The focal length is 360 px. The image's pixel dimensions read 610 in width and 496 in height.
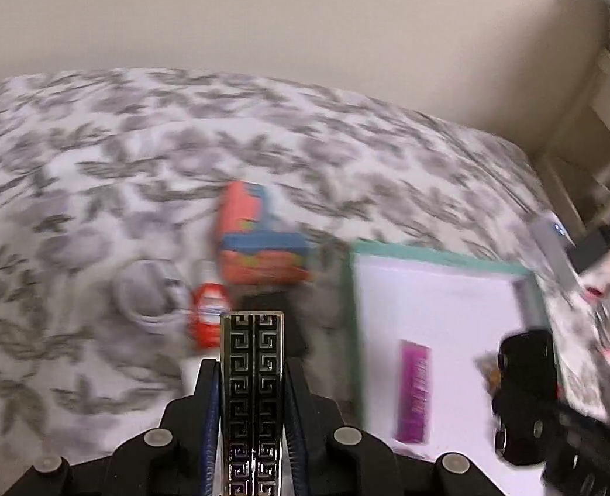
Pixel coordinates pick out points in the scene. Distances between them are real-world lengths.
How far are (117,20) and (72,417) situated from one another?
1.655 ft

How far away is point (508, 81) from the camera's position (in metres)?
0.507

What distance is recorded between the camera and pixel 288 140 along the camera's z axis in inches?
15.71

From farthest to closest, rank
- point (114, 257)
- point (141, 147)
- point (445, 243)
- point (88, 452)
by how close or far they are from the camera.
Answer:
1. point (445, 243)
2. point (141, 147)
3. point (114, 257)
4. point (88, 452)

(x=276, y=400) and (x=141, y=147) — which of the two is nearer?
(x=276, y=400)

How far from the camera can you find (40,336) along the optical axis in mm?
213

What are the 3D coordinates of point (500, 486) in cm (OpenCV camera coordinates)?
(18.2, 19.8, 22.9)

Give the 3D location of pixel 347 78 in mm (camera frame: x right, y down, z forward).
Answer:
(71, -257, 504)

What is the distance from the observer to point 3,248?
9.50 inches

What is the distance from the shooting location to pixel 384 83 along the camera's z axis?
0.514m

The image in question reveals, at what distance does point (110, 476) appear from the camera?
0.177ft

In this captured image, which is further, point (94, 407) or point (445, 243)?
point (445, 243)

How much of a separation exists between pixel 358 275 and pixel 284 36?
0.357m

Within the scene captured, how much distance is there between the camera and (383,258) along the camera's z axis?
1.043 feet

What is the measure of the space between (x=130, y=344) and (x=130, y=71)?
0.406 metres

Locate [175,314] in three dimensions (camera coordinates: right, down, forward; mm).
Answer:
(-97, 50, 255)

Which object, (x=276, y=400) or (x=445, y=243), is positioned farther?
(x=445, y=243)

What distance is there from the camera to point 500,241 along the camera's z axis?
40.4 cm

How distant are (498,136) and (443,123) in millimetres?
156

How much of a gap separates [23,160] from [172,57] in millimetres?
263

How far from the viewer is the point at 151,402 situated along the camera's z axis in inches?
8.39

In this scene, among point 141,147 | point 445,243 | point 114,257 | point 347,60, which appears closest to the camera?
point 114,257
